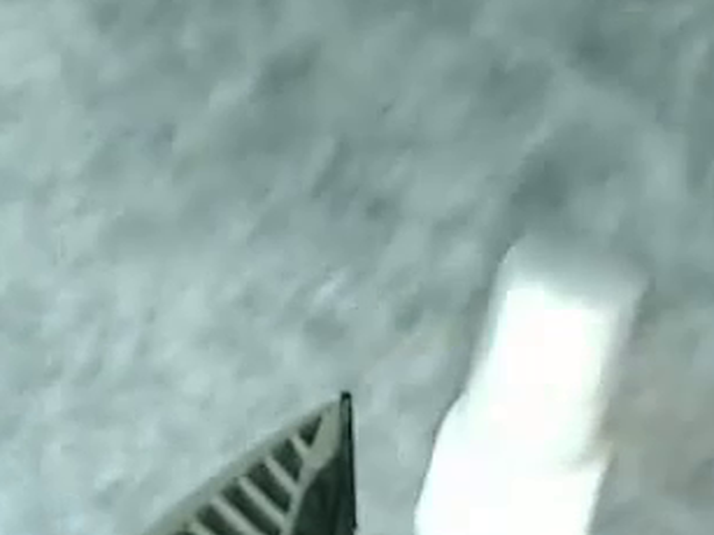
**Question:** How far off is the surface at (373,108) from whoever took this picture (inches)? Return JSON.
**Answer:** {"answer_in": 4.9}

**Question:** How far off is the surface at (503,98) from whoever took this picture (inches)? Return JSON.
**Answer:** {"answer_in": 4.9}

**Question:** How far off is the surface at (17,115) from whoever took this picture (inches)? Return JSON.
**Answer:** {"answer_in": 4.9}

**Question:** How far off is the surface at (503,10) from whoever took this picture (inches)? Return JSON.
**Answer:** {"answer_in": 4.7}

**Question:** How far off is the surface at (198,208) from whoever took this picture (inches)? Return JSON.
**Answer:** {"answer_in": 5.1}

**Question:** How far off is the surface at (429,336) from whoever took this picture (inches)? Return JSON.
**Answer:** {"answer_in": 5.3}

